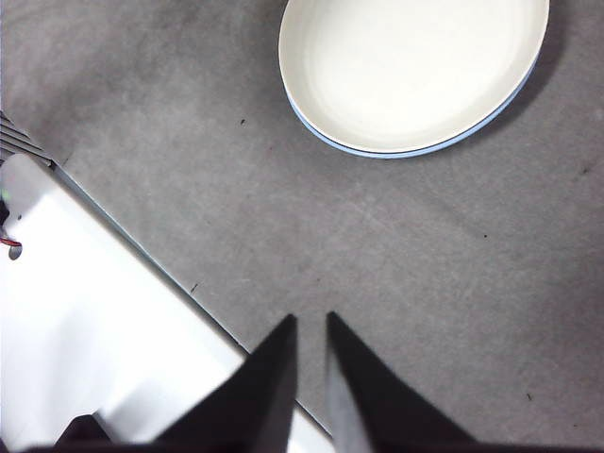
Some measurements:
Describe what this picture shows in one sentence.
A cream-coloured oval dish with a blue outer edge sits on a worn grey surface, with a white object along the lower left and blurry dark gripper fingers at the bottom.

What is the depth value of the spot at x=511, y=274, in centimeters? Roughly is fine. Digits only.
29

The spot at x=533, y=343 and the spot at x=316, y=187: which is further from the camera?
spot at x=316, y=187

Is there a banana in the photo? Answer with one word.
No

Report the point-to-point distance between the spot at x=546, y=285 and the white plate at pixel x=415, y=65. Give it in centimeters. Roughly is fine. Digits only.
19

